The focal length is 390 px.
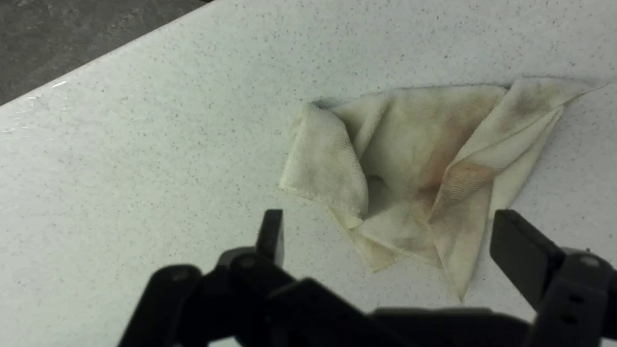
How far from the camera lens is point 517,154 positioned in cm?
31.1

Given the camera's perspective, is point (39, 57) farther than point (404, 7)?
Yes

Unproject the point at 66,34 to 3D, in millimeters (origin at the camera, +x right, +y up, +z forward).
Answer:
(-757, 436, 1218)

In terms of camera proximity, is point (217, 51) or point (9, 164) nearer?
point (217, 51)

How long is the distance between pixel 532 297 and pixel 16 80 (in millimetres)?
1585

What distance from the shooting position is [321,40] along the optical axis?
1.030 feet

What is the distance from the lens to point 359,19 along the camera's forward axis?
0.31 m

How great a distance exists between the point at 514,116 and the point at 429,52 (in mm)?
83

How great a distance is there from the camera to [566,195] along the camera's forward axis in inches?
13.74

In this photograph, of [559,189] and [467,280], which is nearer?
[559,189]

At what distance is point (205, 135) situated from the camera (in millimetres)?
351

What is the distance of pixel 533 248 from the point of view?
0.13 meters

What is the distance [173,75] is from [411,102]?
0.670 feet

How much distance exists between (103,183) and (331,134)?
23.0 cm

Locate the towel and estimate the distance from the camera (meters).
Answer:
(410, 140), 0.338 meters

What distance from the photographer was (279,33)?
0.31 metres

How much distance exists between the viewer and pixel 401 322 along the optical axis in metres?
0.09

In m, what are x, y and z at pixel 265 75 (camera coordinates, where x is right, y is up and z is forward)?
(-0.037, 0.082, 0.327)
